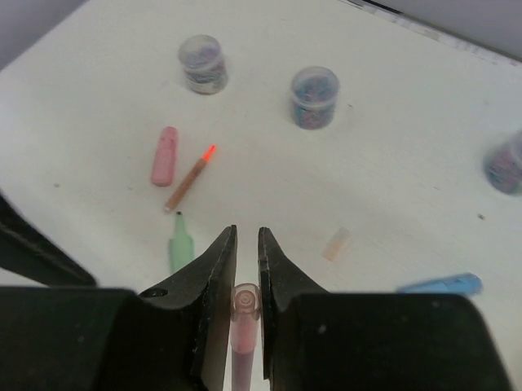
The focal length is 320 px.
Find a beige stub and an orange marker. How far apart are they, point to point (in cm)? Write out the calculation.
Beige stub: pixel (336, 246), depth ≈ 36.1 cm
Orange marker: pixel (176, 197), depth ≈ 39.7 cm
Gap across the image ≈ 19.8 cm
Depth gap = 39.7 - 36.1 = 3.6 cm
Straight-line distance = √(gap across the image² + depth gap²) = √(19.8² + 3.6²) = 20.1 cm
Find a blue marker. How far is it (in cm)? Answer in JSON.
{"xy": [461, 284], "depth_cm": 32.3}
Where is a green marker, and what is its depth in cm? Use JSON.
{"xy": [182, 243], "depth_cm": 36.9}
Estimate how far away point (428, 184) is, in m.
0.377
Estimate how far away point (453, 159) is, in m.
0.386
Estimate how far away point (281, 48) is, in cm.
47.9
